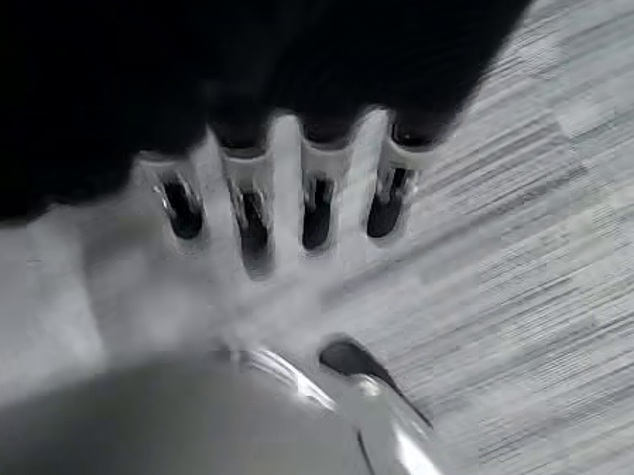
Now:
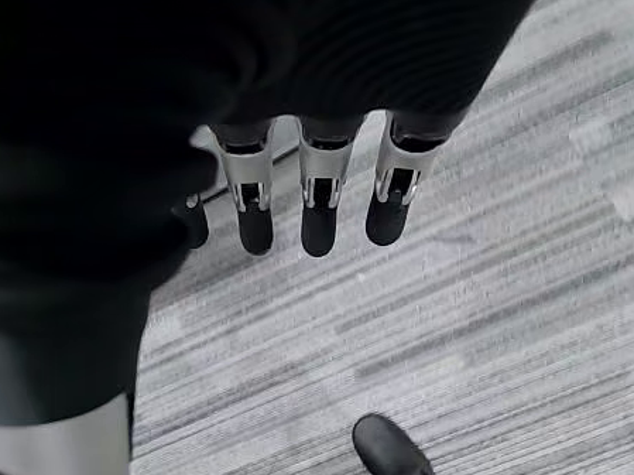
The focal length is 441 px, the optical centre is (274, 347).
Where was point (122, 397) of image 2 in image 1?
on the gripper
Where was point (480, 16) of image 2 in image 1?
on the gripper
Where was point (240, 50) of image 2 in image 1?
on the gripper
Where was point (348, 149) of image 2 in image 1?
on the gripper
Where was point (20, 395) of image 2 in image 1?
on the gripper
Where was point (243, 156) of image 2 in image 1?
on the gripper
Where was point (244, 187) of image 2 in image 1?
on the gripper
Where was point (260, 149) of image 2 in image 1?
on the gripper
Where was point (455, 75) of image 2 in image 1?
on the gripper
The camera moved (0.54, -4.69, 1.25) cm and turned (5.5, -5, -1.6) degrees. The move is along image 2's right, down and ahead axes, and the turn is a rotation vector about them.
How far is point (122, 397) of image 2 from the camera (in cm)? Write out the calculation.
Same point in image 1: it moves with the camera, so can't triangulate
Estimated depth ≈ 6.2 cm
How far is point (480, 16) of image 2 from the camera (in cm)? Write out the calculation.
Same point in image 1: it moves with the camera, so can't triangulate
Estimated depth ≈ 6.7 cm
